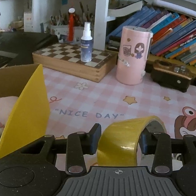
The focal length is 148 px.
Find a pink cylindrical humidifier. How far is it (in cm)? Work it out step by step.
Position in the image: (133, 55)
Edge pixels: (118, 53), (147, 58)
Apparent size = sqrt((147 - 118)^2 + (58 - 53)^2) = 29 px
Actual size: about 8.1 cm
Depth = focal length * actual size / apparent size = 148 * 8.1 / 29 = 41.3 cm
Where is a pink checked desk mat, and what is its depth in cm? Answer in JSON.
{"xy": [119, 96], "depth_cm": 38.1}
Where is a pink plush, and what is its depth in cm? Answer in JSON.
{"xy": [3, 106], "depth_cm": 18.3}
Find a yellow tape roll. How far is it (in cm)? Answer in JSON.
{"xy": [123, 142], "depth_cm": 11.1}
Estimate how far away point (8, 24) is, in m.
0.747
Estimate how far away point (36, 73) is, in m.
0.217
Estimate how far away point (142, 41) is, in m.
0.362
